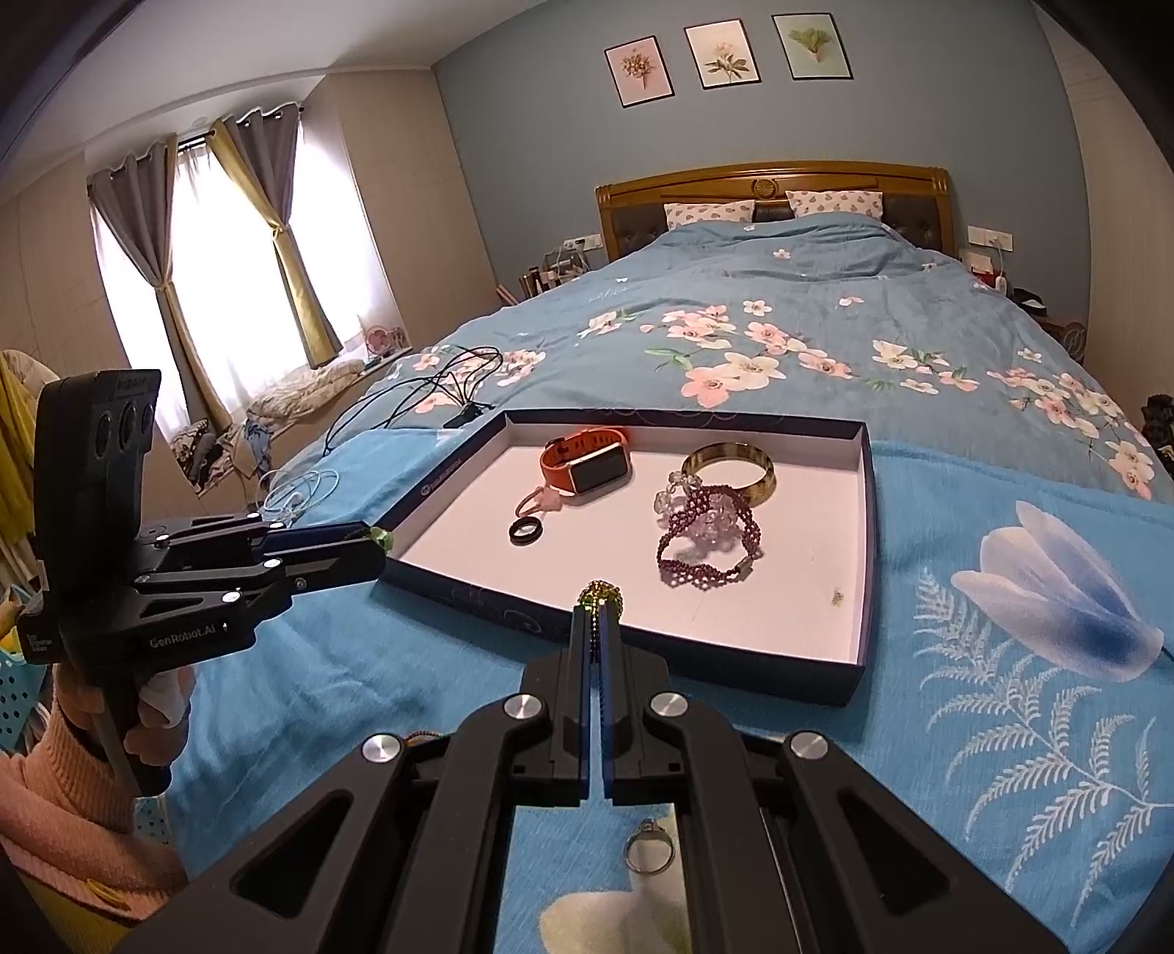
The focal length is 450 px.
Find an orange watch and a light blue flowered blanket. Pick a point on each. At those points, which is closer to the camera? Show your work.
Orange watch: pixel (580, 461), depth ≈ 30.1 cm
Light blue flowered blanket: pixel (821, 316), depth ≈ 78.0 cm
Compare the depths: 30.1 < 78.0
Answer: orange watch
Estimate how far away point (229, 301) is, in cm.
164.3
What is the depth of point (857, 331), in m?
0.720
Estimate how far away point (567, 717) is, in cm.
7.9
